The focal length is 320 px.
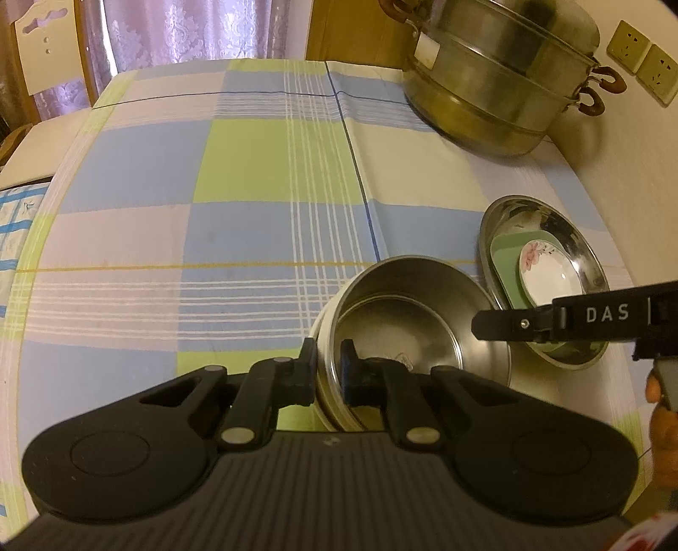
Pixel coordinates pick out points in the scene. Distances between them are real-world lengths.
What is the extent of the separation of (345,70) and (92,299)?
0.509 m

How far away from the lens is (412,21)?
0.328 metres

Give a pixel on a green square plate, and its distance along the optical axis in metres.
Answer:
(504, 249), 0.318 metres

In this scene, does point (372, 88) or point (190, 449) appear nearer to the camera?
point (190, 449)

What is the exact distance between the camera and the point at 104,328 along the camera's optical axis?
0.215 meters

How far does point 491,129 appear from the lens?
1.172 feet

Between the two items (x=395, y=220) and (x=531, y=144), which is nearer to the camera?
(x=395, y=220)

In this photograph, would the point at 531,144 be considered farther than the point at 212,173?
Yes

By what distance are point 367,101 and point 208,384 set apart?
18.19 inches

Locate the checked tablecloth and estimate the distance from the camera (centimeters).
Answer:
[237,178], 31.7 centimeters

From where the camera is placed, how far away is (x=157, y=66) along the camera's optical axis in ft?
1.390

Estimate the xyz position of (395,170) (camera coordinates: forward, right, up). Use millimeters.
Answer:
(360, 76, 117)

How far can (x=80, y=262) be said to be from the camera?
9.32 inches

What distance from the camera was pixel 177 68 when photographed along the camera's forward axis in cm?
42.3

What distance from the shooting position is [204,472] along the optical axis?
0.154ft

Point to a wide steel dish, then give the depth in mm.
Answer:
[589,254], 304 mm

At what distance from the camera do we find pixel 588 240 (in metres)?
0.371

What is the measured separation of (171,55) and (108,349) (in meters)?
1.429

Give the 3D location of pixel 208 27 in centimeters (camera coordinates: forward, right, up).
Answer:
(99.8, -53.2, 104.4)

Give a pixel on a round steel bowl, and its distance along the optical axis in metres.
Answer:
[407,322], 0.199 metres

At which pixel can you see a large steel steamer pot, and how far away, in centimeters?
[499,72], 28.9 centimeters

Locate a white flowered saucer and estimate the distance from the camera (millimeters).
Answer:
(546, 276), 307 millimeters

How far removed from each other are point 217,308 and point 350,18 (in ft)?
1.664
